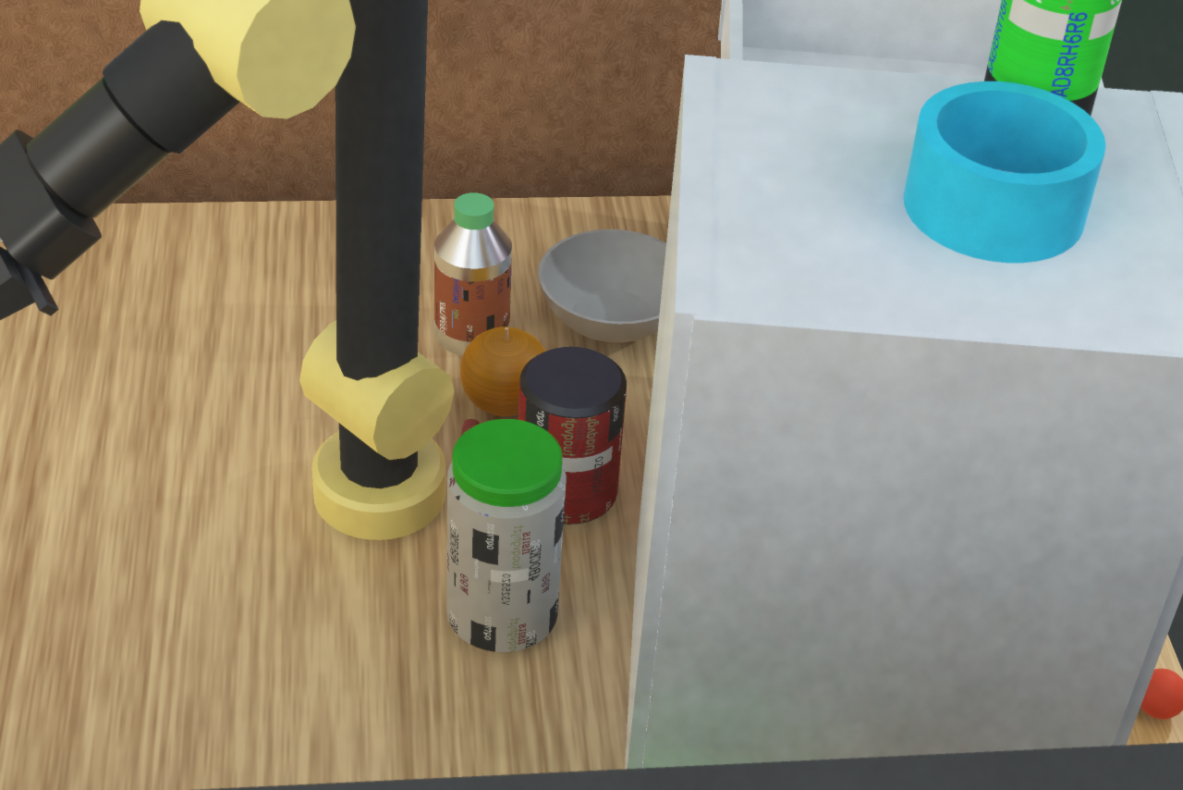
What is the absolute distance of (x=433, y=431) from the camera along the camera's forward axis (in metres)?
1.310

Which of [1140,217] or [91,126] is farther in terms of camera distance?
[1140,217]

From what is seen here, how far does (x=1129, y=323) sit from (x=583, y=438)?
46.4 cm

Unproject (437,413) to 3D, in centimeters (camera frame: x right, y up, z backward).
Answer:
(-10.5, -1.2, -130.2)

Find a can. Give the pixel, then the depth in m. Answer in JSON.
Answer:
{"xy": [579, 422], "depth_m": 1.292}

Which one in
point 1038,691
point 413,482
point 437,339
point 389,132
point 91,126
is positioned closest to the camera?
point 91,126

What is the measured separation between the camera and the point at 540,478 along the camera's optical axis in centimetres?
117.8

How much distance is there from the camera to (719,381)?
36.93 inches

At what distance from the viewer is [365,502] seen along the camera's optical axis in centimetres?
131.7

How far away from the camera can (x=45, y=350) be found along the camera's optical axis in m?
1.475

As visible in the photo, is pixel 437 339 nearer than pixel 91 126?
No

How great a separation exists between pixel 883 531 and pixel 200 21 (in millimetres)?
430

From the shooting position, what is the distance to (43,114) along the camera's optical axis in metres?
1.625

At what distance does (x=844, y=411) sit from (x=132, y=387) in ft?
2.264

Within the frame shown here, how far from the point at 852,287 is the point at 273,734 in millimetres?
501

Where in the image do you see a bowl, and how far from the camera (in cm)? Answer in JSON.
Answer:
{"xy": [605, 283], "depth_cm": 156.3}

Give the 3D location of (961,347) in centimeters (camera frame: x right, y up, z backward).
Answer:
(17.8, 2.3, -91.5)

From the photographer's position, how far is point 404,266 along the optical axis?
3.986 feet

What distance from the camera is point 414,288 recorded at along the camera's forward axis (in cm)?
123.6
